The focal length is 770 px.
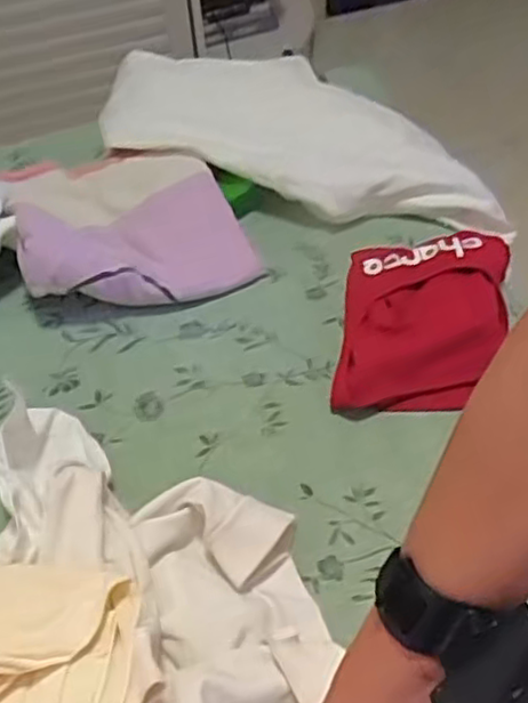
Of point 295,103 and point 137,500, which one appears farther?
point 295,103

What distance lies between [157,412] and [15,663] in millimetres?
337

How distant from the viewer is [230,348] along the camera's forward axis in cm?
88.0

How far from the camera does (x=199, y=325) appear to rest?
0.902 meters

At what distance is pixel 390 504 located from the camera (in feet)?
2.373

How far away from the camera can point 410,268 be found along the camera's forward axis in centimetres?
87.2

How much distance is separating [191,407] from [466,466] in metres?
0.483

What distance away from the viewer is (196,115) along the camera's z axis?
1082 millimetres

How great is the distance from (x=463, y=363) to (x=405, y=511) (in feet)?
0.585

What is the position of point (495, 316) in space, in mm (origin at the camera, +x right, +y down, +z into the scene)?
(246, -37, 827)

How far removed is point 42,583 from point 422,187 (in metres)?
0.661

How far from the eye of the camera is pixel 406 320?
32.80 inches

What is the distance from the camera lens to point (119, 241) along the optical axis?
900mm

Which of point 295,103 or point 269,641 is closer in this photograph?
point 269,641

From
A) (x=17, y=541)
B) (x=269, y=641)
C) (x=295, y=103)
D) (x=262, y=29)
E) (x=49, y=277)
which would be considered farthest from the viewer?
(x=262, y=29)

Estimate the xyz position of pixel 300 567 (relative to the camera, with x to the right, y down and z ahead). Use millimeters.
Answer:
(32, 195, 684)

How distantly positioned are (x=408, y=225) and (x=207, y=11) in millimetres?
1544

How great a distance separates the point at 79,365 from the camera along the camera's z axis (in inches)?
34.04

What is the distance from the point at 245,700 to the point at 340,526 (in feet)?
0.647

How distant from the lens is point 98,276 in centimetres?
86.3

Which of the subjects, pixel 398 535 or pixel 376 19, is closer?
pixel 398 535

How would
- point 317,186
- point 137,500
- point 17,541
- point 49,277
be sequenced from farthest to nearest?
point 317,186, point 49,277, point 137,500, point 17,541

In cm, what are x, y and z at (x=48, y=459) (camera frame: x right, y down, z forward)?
(-21.7, 10.9, 76.1)
